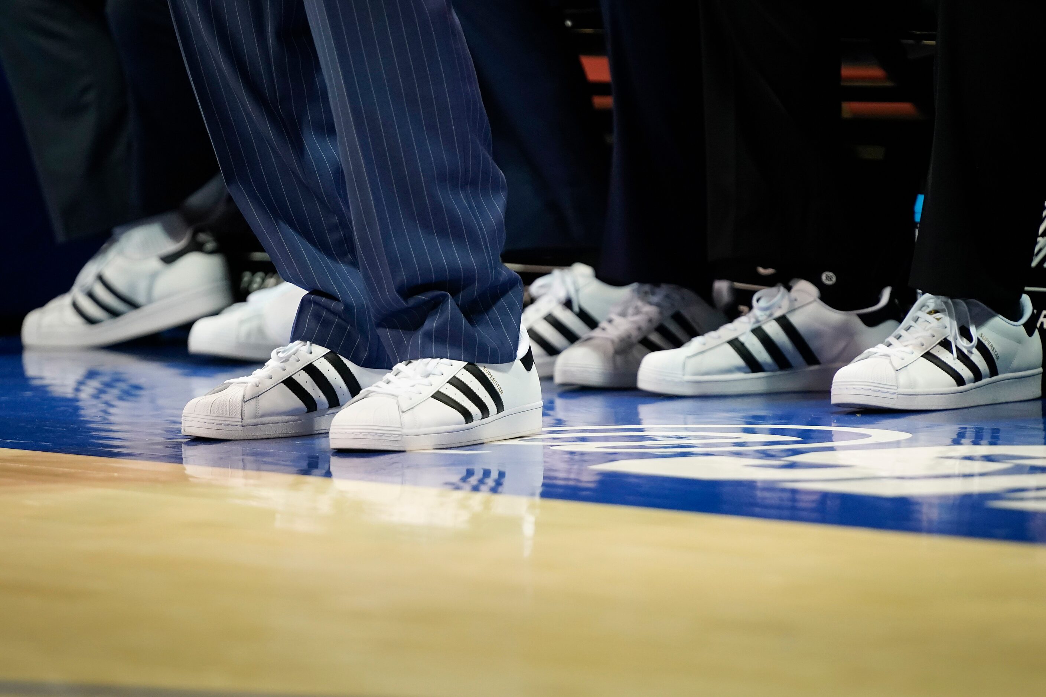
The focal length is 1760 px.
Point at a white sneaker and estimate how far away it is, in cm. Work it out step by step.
Pixel: (771, 346)
Edge pixels: (639, 382), (894, 314)
Apparent size = sqrt((894 - 639)**2 + (382 - 314)**2) = 264 px
Physical size ~ 29.4 cm
Depth = focal length * physical size / apparent size = 1760 * 29.4 / 264 = 196.0 cm
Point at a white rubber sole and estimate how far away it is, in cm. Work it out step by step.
Pixel: (740, 382)
Edge pixels: (639, 385), (844, 364)
Apparent size = sqrt((844 - 639)**2 + (385 - 364)**2) = 206 px
Physical size ~ 22.7 cm
Depth = focal length * physical size / apparent size = 1760 * 22.7 / 206 = 193.9 cm
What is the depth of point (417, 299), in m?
1.578
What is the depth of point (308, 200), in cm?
168.4
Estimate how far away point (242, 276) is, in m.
2.562
